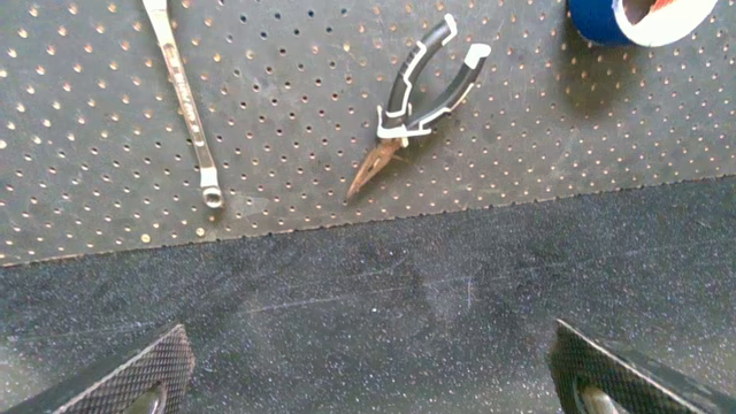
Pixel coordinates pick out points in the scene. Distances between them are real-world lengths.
Straight-line distance, pixel (x=443, y=243) to pixel (x=424, y=165)?
Answer: 77 millimetres
For this image, is pixel (x=337, y=78) less than 610 millimetres away from the camera?
Answer: yes
What distance is pixel (x=443, y=243) from the camera at?
Answer: 350 millimetres
is pixel (x=424, y=165) further away than 200 millimetres from cam
Answer: yes
distance from camera to pixel (x=575, y=142)?
Answer: 374 millimetres
Which is the closer of the two, pixel (x=699, y=52) or pixel (x=677, y=178)?
Answer: pixel (x=699, y=52)
Next, the distance between pixel (x=677, y=178) and pixel (x=699, y=52).
Answer: 140 millimetres
